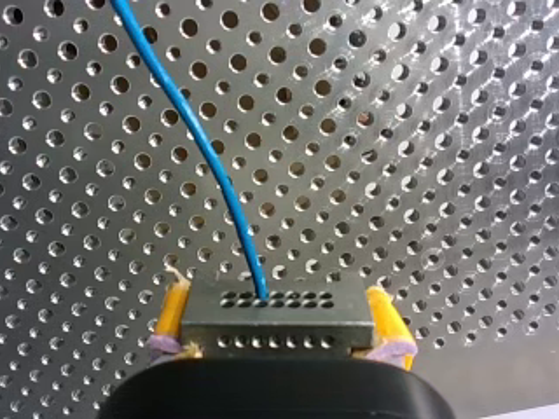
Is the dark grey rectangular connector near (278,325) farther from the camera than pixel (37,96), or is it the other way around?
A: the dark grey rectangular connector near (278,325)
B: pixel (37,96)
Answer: B
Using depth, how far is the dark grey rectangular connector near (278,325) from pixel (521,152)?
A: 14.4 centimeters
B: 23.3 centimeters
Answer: B
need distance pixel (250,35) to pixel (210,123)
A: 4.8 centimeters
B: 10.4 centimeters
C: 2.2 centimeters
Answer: A
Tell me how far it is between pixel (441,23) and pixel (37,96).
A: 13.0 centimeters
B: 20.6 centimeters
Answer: B
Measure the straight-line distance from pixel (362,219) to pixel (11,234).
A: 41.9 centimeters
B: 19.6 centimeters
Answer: B
